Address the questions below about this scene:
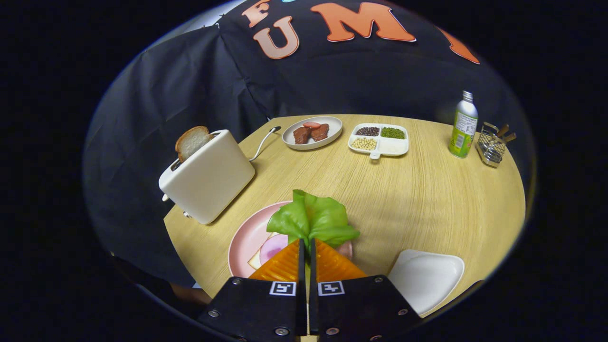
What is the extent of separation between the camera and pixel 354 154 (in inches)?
14.56

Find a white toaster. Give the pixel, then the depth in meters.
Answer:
[209, 178], 0.286 meters

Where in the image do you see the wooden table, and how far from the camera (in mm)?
[418, 199], 225 mm

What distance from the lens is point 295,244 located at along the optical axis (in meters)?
0.125

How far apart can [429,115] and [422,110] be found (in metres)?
0.036

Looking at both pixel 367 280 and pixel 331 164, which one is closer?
pixel 367 280

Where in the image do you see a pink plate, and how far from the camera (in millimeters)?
[247,237], 241 millimeters

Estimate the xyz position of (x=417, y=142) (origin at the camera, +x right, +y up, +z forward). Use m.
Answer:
(0.286, 0.106, 0.330)

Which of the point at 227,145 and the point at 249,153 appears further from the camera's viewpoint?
the point at 249,153

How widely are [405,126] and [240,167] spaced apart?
0.500m

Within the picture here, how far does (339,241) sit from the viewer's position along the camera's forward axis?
5.81 inches

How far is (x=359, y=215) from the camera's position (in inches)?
9.62

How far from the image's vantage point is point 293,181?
0.360 metres

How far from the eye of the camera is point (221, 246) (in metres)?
0.262

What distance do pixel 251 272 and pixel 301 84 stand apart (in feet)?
2.988

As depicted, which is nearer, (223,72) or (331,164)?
(331,164)

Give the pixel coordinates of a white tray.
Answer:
(427, 278)

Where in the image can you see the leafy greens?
[313, 218]

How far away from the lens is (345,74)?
516 millimetres

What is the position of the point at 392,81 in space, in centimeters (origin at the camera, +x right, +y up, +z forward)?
(32.1, 41.9, 42.3)

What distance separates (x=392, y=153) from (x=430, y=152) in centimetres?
10.9

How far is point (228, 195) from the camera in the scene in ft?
1.110

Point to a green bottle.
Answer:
[463,126]
